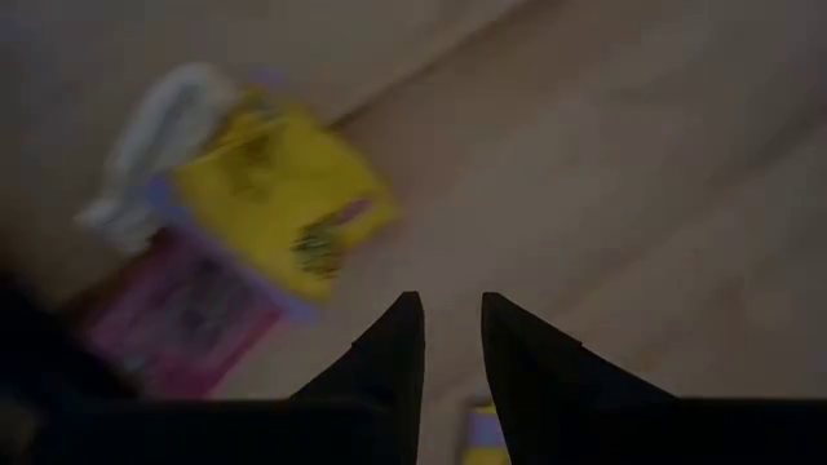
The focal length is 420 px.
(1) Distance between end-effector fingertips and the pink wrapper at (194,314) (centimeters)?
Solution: 12.1
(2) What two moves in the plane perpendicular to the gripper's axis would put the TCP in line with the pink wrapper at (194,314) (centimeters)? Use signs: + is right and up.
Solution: [-10.2, -3.4]
